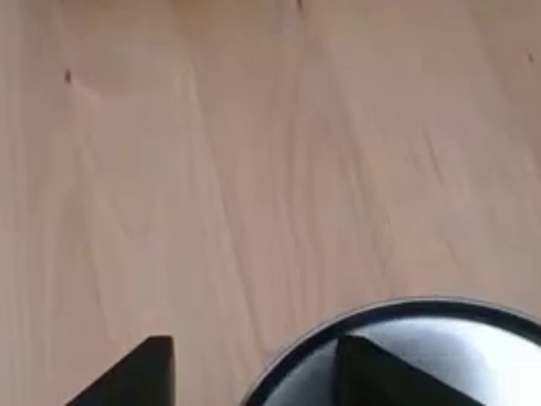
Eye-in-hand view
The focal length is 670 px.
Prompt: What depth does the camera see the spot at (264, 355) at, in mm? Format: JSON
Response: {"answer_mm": 196}

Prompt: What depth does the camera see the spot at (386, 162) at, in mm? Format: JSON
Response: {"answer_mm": 209}

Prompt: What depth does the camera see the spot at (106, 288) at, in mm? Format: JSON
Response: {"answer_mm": 208}

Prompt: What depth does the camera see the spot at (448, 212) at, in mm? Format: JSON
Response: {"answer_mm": 202}

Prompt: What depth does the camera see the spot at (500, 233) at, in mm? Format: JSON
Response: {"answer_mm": 199}

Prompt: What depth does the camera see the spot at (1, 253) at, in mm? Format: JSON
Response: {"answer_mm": 216}

